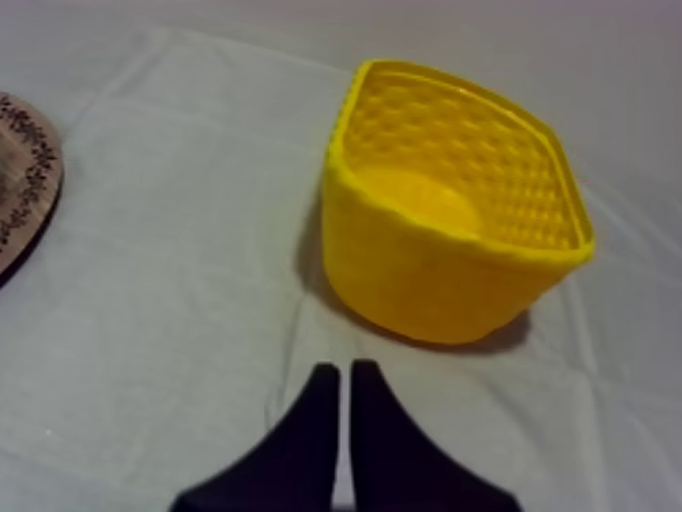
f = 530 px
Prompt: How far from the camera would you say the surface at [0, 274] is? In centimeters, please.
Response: 29.4 cm

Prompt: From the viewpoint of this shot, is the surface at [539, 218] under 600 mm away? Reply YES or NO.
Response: YES

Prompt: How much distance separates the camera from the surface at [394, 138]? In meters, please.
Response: 0.461 m

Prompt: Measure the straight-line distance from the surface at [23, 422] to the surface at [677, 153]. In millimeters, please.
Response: 796 mm

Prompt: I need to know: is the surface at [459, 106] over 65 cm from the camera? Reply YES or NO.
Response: NO

